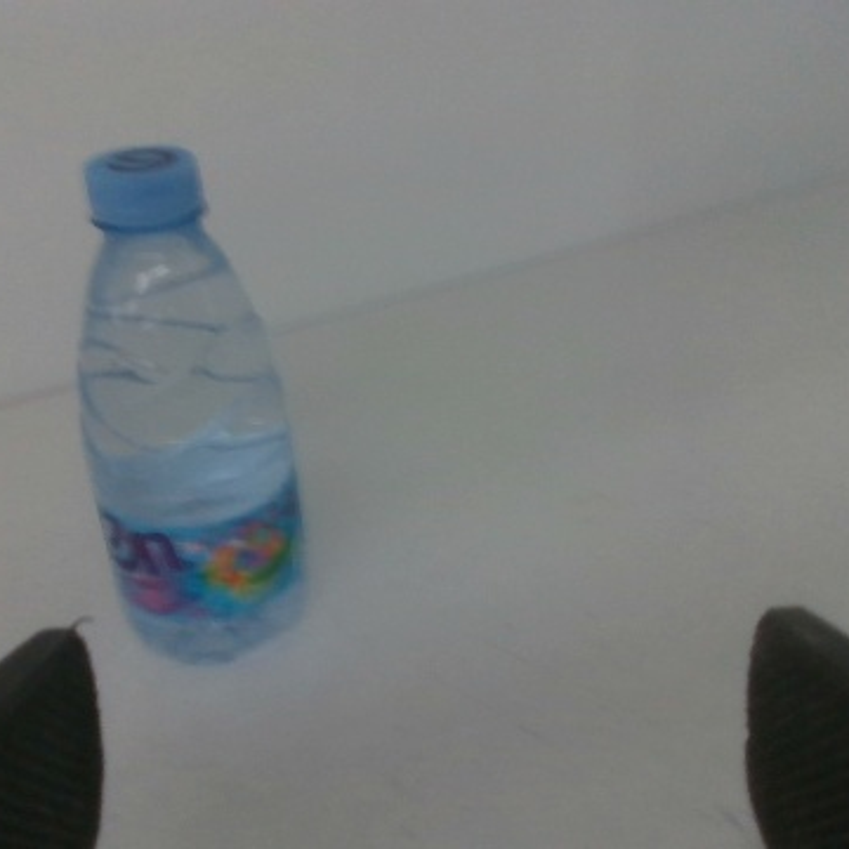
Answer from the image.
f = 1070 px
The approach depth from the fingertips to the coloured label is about 0.194 metres.
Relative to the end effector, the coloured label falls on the left.
